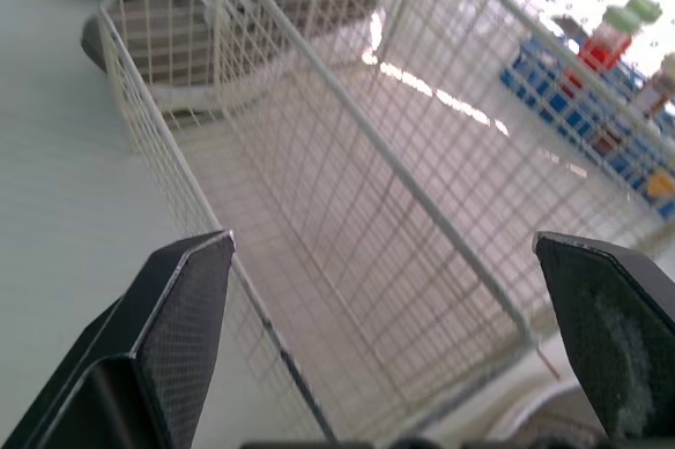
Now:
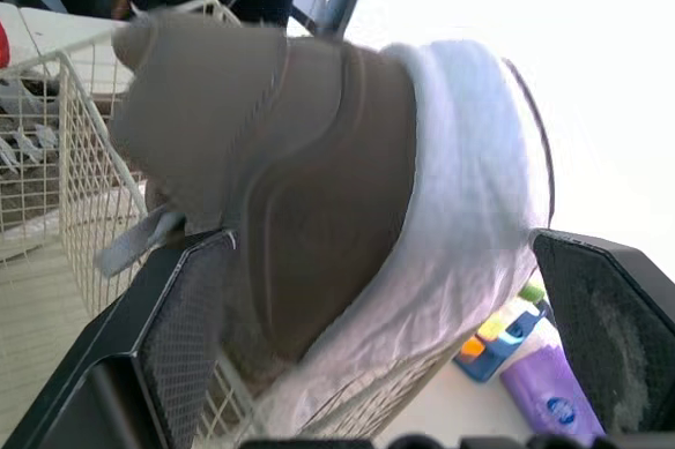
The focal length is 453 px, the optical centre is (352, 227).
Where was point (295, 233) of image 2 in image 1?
out of view
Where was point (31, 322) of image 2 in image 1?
[278, 162]
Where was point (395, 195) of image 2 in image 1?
out of view
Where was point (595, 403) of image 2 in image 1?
on the gripper
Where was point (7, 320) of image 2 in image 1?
[258, 159]
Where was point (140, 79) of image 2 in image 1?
out of view
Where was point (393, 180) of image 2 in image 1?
out of view
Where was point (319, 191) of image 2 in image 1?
out of view
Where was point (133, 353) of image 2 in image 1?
on the gripper
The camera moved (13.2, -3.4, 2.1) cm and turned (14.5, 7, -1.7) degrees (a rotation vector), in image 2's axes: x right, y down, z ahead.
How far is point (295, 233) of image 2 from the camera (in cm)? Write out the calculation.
Match in image 1: out of view, so can't triangulate
Depth by eye ≈ 10.2 cm
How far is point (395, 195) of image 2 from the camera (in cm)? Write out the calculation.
Match in image 1: out of view, so can't triangulate
Depth by eye ≈ 10.4 cm
